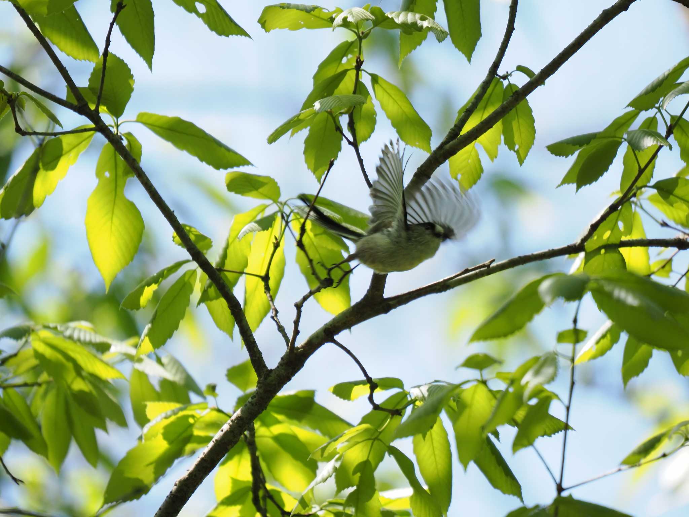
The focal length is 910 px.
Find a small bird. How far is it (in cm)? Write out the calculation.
Location: (402, 218)
Edges: (302, 214), (475, 205)
Span in pixels = √((475 − 302)² + (214 − 205)²) = 173 px
True span ≈ 10.8 cm
Depth = focal length × true span / span in pixels = 910 × 10.8 / 173 = 56.8 cm
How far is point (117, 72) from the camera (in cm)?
49.2
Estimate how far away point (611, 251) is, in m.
0.485
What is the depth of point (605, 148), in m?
0.468
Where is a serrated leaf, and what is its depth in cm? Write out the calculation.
Location: (111, 217)
Edges: (109, 142), (109, 287)
Span in pixels = 287 − 142 = 145 px
True span ≈ 8.1 cm
Depth = focal length × true span / span in pixels = 910 × 8.1 / 145 = 50.8 cm
